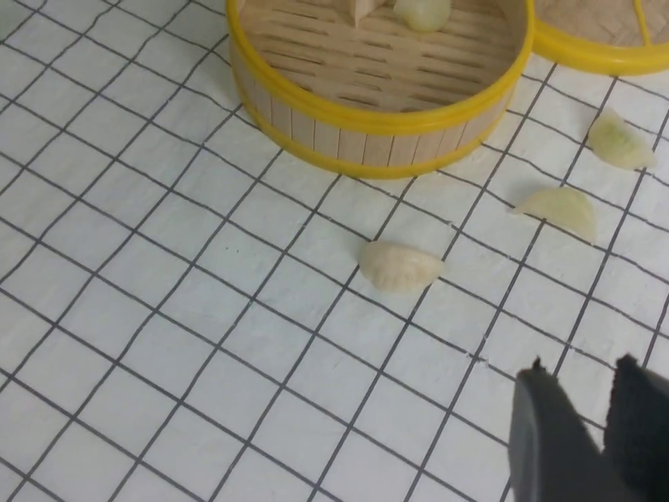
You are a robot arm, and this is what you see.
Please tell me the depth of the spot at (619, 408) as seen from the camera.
Estimated at 10.4 cm.
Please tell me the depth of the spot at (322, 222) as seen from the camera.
Estimated at 44.3 cm.
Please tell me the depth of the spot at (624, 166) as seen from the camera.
Estimated at 47.9 cm.
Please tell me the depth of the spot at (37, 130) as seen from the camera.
Estimated at 46.3 cm.
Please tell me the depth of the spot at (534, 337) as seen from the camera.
Estimated at 41.2 cm.
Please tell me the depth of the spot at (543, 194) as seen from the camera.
Estimated at 45.0 cm.
